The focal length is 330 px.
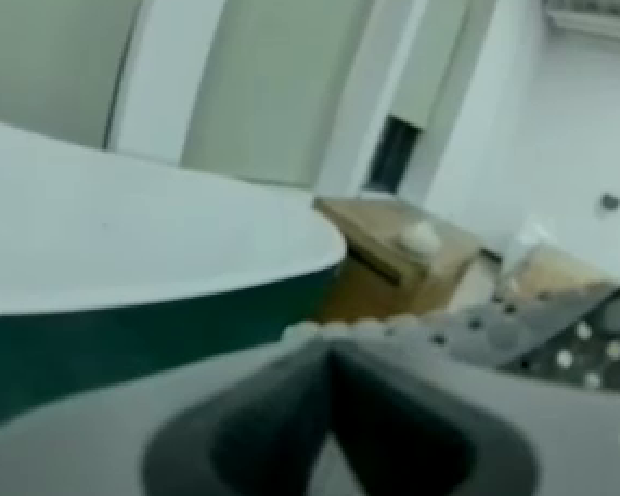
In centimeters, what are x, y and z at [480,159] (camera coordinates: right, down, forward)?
(136.3, -67.5, 235.2)

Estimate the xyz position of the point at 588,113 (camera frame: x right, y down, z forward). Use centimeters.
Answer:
(249.6, -109.4, 219.3)

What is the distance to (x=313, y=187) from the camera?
5.407 ft

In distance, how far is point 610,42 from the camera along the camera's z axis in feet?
6.255

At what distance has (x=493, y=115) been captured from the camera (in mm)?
2182

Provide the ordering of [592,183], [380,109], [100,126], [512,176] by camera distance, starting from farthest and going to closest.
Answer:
1. [512,176]
2. [592,183]
3. [380,109]
4. [100,126]

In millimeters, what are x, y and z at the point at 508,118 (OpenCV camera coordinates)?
(1734, -1078, 2408)

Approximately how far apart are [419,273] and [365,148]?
801 millimetres

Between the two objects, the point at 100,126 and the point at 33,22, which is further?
the point at 100,126

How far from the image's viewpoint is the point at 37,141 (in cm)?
67.4

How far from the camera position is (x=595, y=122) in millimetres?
2165

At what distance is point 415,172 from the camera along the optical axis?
209.9 cm

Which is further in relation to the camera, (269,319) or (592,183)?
(592,183)

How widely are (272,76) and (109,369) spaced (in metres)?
1.141

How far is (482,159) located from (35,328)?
2803mm

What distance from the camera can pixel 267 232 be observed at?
3.333 ft

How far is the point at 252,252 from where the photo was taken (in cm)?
98.1

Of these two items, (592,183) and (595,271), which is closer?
(595,271)

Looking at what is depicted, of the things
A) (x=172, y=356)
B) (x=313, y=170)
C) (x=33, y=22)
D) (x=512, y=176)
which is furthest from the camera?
(x=512, y=176)

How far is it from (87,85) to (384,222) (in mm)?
1087

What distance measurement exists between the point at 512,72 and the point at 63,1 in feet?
9.351

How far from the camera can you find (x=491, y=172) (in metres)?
2.657

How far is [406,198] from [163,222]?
1679 millimetres
